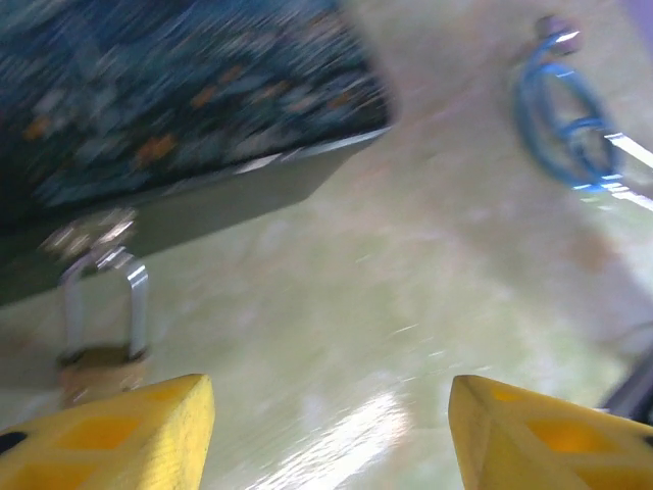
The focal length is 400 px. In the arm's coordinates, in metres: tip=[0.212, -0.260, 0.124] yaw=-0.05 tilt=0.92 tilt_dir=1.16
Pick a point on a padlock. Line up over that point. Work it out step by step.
Padlock: pixel (97, 370)
Going straight down, the gripper lands at: (231, 373)
Offset right in the picture ≈ -0.056 m
Offset up in the picture ≈ -0.001 m
Picture right, in the arm's axes = (cos(yaw), sin(yaw)) = (cos(-0.05), sin(-0.05)) = (0.999, -0.050)
Picture up, in the arm's axes = (-sin(yaw), cos(yaw)) = (0.050, 0.999)
Move = offset right · picture right + offset up · picture up = -0.056 · (0.999, -0.050) + (-0.001) · (0.050, 0.999) = (-0.056, 0.002) m
New position = tip + move = (0.212, -0.260) + (-0.056, 0.002) = (0.156, -0.258) m
Distance to move = √((-0.056)² + 0.002²) = 0.056 m
Lined up already (within 0.02 m)? 0.056 ≥ 0.02, so no
